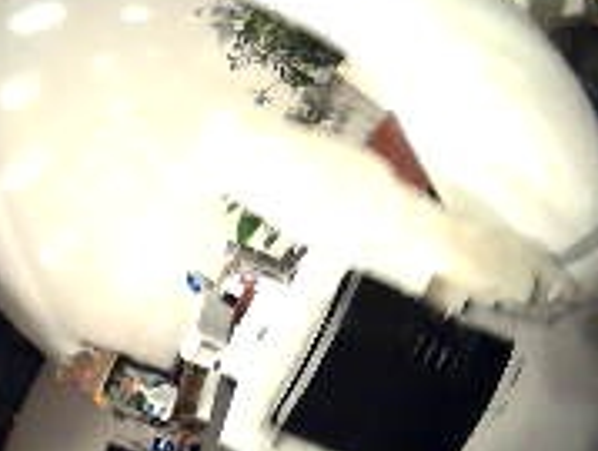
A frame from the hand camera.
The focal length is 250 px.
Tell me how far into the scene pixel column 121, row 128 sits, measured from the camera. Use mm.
Roughly 619 mm.
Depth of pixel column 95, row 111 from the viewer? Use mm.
Roughly 575 mm.
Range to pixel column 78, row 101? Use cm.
Roughly 54.7 cm.
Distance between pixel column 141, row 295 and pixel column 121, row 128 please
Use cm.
Roughly 92.7 cm.
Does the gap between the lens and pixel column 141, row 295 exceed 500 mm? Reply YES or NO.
YES.
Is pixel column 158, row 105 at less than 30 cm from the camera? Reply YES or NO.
NO.
